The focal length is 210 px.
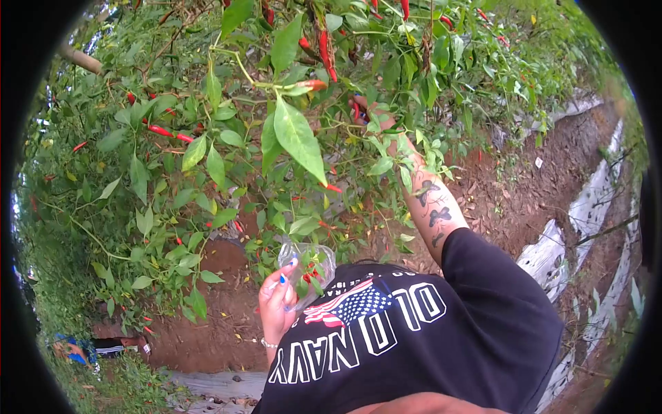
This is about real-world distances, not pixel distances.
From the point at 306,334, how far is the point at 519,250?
5.709 ft

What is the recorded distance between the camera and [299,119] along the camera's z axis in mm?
107

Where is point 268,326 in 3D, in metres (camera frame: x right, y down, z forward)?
(-0.112, 0.184, 0.313)

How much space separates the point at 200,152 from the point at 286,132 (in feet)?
0.40

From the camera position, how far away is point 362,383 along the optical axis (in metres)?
0.15

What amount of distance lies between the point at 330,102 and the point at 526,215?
197.8 centimetres

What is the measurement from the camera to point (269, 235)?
1.961 feet

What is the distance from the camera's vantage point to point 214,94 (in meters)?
0.14

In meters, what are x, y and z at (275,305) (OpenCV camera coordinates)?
(-0.095, 0.142, 0.312)

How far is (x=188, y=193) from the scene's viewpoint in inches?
11.11

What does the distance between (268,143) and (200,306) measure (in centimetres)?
32.6

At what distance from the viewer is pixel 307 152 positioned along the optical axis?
0.11 meters

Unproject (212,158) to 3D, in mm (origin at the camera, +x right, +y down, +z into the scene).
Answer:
(-112, -54, 166)

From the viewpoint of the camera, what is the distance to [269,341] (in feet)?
1.03

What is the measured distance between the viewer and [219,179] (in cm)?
17.9

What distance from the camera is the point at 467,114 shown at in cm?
28.7
